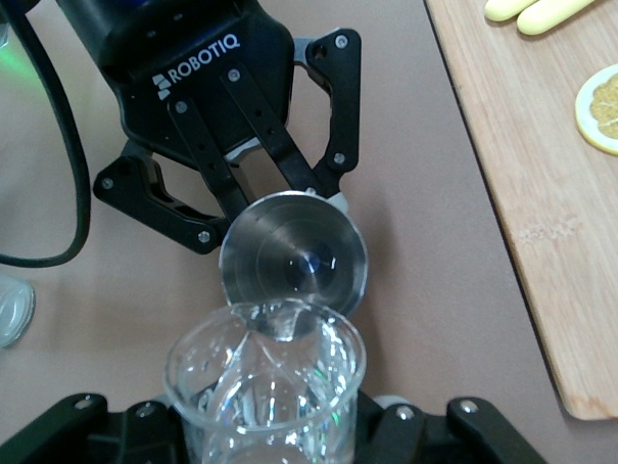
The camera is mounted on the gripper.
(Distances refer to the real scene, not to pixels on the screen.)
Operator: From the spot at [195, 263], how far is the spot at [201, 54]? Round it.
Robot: approx 20 cm
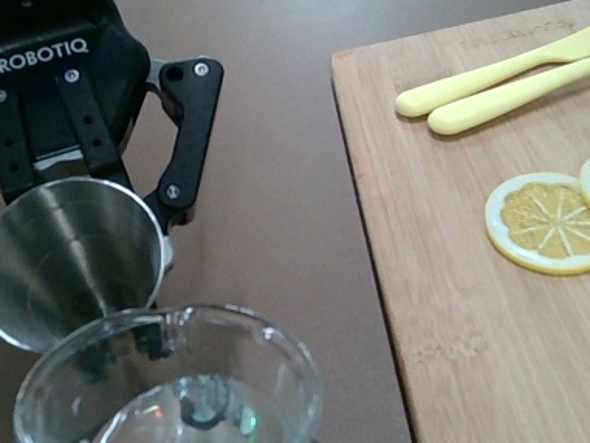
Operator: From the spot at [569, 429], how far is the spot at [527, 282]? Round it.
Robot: approx 6 cm
